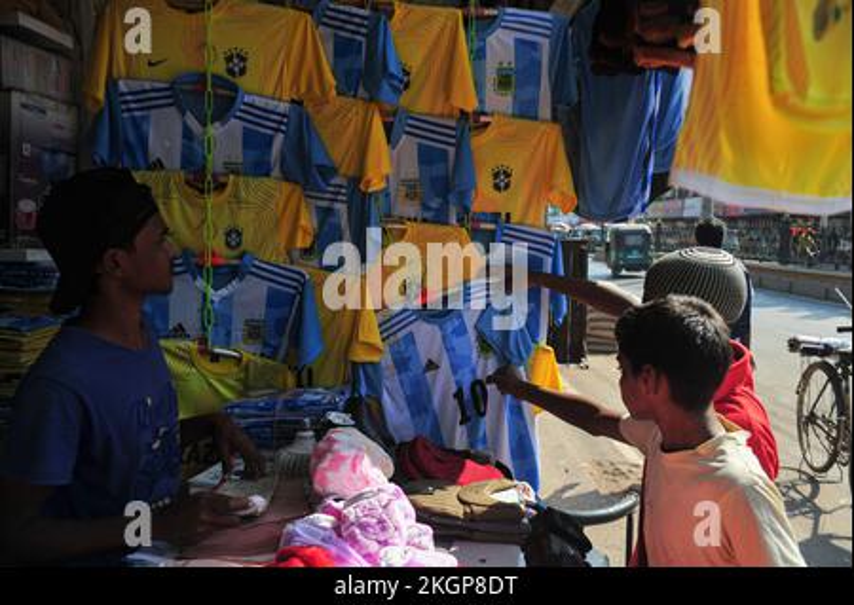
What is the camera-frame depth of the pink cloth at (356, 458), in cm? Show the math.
Edge pixels: (310, 464), (393, 464)
Real size across the line of sight ≈ 27.0 cm
Apparent size = 393 - 310 = 83 px
Focal length ≈ 720 px
Distance from the camera = focal length · real size / apparent size = 720 · 27.0 / 83 = 234.2 cm
